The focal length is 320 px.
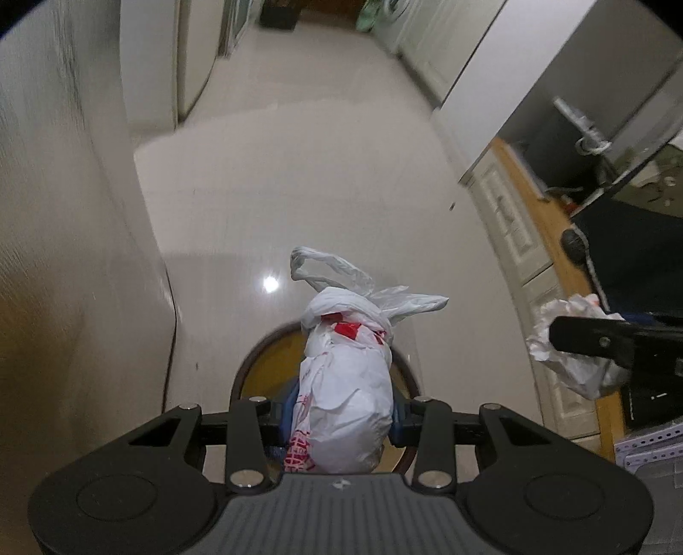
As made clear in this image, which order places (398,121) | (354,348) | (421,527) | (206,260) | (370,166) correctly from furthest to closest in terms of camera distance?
1. (398,121)
2. (370,166)
3. (206,260)
4. (354,348)
5. (421,527)

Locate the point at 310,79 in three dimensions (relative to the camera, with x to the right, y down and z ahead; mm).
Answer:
(-145, -1096, 1207)

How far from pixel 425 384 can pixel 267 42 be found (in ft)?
6.499

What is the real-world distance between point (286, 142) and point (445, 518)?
110.4cm

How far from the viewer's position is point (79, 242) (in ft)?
0.720

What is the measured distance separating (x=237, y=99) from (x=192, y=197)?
0.577m

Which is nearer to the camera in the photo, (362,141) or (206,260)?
(206,260)

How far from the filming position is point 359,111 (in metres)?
1.167

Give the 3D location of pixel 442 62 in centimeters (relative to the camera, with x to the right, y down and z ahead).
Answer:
(50.9, -125.4, 118.4)

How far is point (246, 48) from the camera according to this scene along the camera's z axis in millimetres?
1247

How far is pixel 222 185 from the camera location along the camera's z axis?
0.801 metres

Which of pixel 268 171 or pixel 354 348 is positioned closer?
pixel 354 348

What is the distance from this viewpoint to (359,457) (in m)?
0.109

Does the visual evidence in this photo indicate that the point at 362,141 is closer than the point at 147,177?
No

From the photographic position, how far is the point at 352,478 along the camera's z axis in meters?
0.065

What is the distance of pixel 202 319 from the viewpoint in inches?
25.25

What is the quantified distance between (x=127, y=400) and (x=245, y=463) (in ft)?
1.412

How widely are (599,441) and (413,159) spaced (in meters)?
1.130

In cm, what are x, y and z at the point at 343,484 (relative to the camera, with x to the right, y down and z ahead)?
(0.1, 3.8, 6.2)

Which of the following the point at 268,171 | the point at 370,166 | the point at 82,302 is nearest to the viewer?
the point at 82,302

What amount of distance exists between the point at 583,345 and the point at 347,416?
12.6 centimetres

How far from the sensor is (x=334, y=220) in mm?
855

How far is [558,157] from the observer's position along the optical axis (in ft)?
2.482
